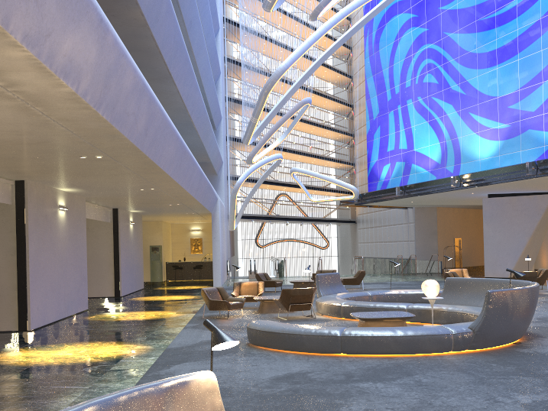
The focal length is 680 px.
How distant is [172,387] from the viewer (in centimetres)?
392

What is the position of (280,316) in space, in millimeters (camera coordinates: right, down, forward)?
(174, 2813, 17002)

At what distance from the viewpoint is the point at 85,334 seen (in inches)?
562

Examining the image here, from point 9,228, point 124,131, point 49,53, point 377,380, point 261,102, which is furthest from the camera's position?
point 261,102

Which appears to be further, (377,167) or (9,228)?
(377,167)

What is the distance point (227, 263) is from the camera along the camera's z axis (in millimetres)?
38984

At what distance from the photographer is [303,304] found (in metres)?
16.3

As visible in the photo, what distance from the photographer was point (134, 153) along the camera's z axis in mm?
11877

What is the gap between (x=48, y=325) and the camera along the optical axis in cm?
1645

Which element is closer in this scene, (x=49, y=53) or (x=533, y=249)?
(x=49, y=53)

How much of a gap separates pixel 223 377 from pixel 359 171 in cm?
5103

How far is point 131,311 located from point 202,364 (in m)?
10.00

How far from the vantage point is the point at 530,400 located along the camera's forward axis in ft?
24.1

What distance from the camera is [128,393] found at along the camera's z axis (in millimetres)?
3639

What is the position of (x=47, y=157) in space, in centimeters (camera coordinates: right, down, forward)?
(-401, -84, 1203)

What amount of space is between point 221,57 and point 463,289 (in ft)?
91.6

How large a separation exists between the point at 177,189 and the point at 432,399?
41.7 feet

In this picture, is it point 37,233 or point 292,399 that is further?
point 37,233

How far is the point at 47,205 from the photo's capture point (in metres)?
16.8

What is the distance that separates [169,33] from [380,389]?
9.51m

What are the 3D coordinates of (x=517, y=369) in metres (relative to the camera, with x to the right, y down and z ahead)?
(3.32, 2.24, 9.19)

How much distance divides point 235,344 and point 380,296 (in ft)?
50.4

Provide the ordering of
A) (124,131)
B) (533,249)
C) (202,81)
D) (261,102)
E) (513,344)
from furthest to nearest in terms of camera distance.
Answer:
1. (533,249)
2. (202,81)
3. (261,102)
4. (513,344)
5. (124,131)
